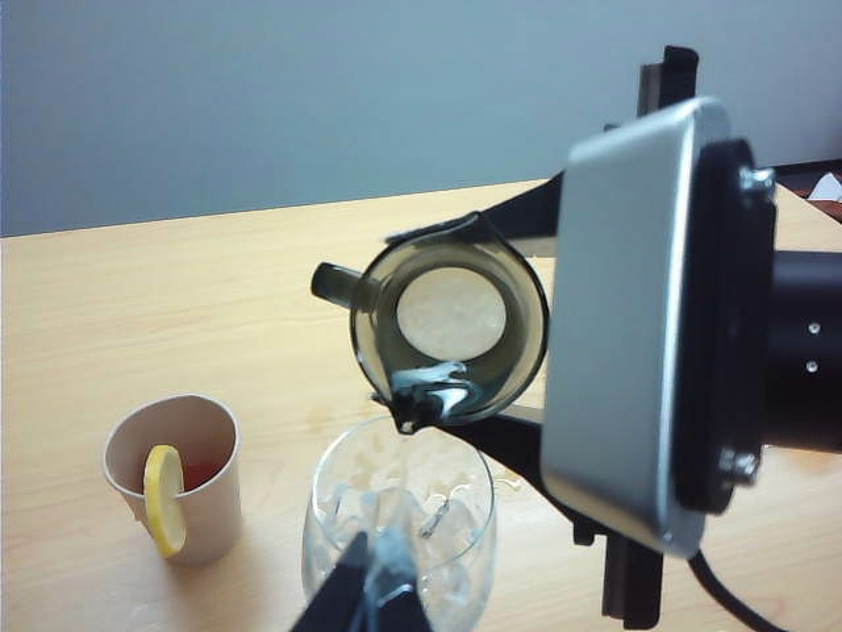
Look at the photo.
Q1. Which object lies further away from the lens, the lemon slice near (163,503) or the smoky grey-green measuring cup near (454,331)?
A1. the lemon slice

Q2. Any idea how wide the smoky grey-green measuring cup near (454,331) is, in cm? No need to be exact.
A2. approximately 6 centimetres

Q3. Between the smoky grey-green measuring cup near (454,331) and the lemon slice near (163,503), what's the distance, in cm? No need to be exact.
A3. approximately 20 centimetres

